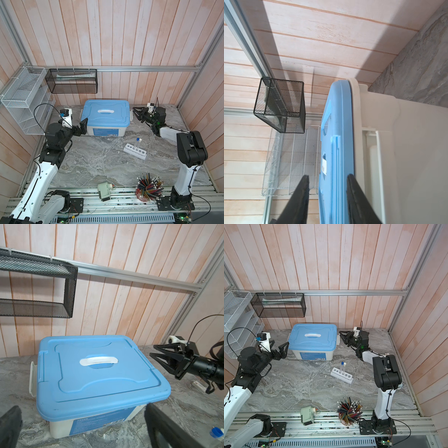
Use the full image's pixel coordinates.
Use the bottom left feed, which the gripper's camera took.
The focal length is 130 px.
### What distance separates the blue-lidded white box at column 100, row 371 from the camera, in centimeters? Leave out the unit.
32.9

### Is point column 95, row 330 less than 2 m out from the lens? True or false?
true

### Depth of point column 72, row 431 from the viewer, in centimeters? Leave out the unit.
30.9

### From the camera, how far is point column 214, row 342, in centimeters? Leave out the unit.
79.5

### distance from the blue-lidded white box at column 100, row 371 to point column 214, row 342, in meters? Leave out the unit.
0.719

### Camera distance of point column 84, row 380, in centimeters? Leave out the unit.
28.9

